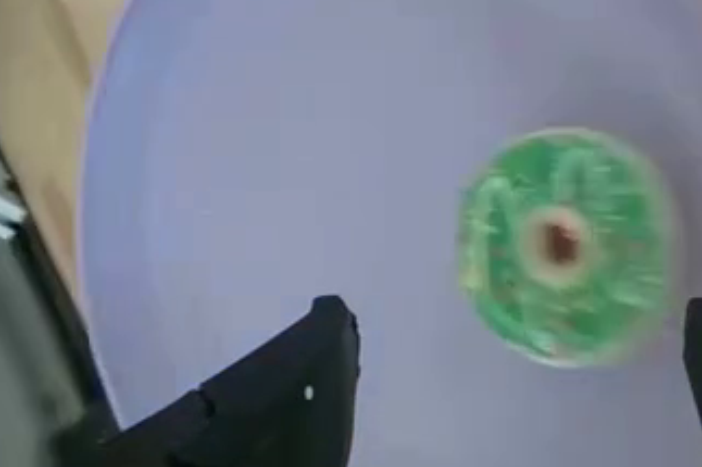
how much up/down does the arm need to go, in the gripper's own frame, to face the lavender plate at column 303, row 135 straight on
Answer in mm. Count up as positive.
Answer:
5
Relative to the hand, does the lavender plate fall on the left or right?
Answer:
left
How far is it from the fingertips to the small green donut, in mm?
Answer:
42
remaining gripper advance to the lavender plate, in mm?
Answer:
92
